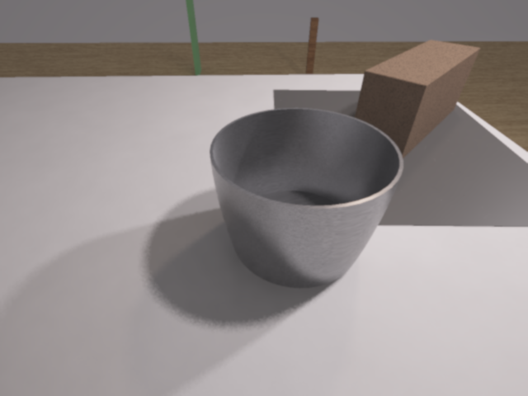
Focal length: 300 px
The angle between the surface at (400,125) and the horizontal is 90 degrees.
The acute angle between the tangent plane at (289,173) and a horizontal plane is 81 degrees.
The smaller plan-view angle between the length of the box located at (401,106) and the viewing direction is 42 degrees.
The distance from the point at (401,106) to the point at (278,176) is 7.8 inches.
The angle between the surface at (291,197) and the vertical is 90 degrees.
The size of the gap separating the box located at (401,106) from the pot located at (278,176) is 5.5 inches.
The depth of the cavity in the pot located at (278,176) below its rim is 4.0 inches.
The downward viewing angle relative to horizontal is 40 degrees.
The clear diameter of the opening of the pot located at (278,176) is 6.1 inches.
